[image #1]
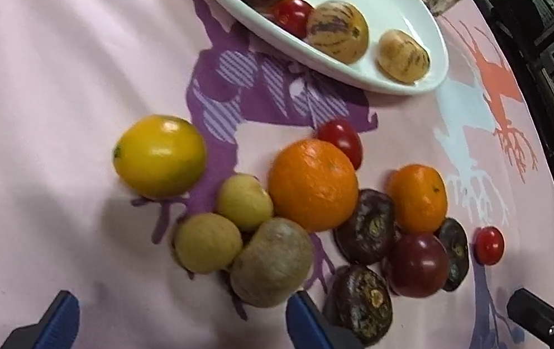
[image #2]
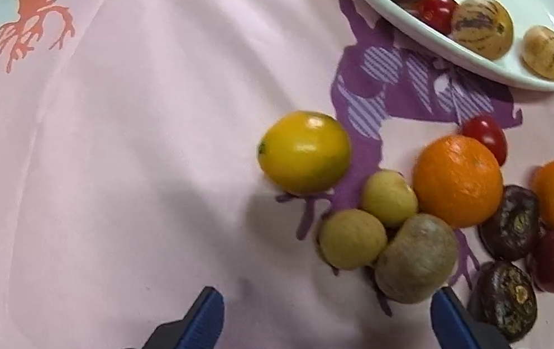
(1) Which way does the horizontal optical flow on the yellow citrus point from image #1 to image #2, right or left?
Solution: Right
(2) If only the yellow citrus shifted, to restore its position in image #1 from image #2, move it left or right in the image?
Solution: Left
